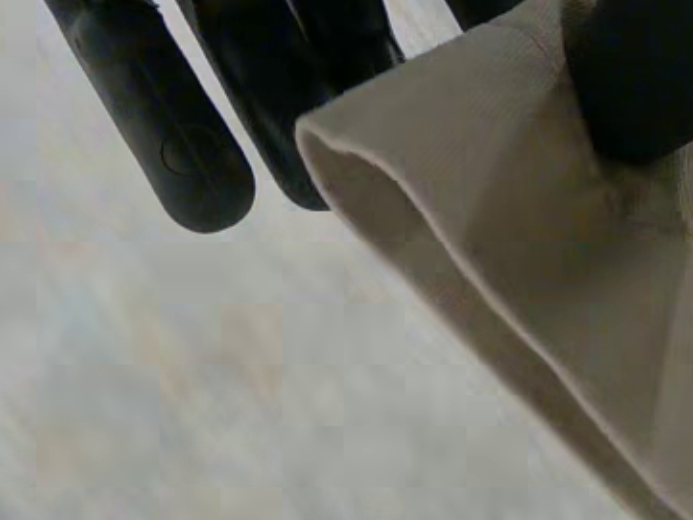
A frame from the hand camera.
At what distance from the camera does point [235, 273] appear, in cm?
55.4 cm

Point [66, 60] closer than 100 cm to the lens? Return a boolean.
true

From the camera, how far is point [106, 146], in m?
0.568 m

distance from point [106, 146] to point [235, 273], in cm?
13.6 cm

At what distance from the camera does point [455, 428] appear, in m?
0.539 m

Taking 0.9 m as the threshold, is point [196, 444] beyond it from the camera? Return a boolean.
false

